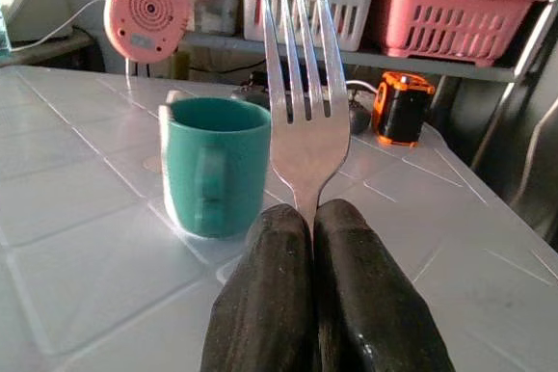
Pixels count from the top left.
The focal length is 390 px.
### Can you estimate how wide the mug near (215, 139) actually is? Use inches. Leave out the unit.
2.9

### If I'm looking through this camera, how far away is the metal fork near (309, 146)? Use inches. Leave out the unit.
4.4

### How long does the mug near (215, 139) measure from end to end? Use inches. Leave out the unit.
4.4

